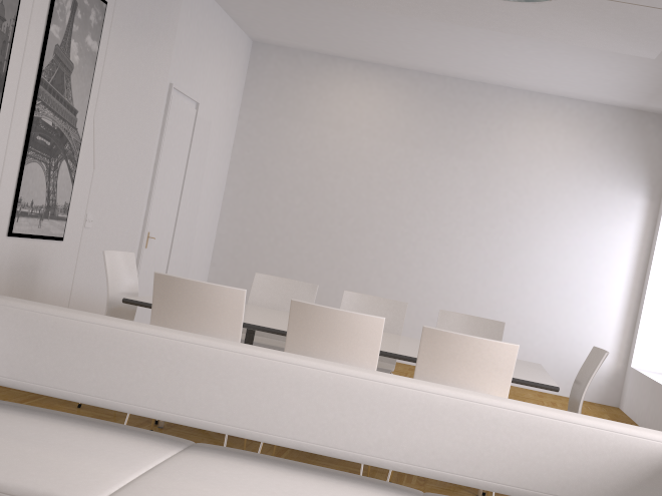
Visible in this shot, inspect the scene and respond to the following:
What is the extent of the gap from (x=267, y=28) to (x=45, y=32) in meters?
4.58

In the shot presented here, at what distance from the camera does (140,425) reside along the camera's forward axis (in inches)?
203

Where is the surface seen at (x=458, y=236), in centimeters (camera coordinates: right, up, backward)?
(154, 13, -1062)

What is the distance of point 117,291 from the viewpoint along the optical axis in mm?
5528

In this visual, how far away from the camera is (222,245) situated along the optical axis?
1107cm

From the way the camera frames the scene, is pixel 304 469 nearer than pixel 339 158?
Yes

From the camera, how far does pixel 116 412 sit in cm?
537

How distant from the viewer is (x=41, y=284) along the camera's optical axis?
652 centimetres

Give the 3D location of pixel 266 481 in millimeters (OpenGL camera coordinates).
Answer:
(-182, -659, -2500)

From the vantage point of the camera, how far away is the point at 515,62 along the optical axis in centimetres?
936

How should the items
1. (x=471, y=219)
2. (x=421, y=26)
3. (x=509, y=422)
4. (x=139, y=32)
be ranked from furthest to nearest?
(x=471, y=219)
(x=421, y=26)
(x=139, y=32)
(x=509, y=422)

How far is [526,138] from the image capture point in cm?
1053

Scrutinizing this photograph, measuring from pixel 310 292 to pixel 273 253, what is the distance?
4.59m

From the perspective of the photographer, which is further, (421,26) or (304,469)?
(421,26)

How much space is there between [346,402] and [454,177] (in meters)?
8.23

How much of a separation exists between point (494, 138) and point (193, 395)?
8.42m

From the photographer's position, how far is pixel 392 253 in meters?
10.7

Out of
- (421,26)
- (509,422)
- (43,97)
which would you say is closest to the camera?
(509,422)

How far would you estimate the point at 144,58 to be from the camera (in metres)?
7.57

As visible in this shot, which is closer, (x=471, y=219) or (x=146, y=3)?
(x=146, y=3)

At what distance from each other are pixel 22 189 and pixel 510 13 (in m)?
3.92

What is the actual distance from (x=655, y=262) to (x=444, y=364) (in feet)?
21.6

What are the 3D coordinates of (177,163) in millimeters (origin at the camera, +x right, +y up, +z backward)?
(-1555, 851, -9206)
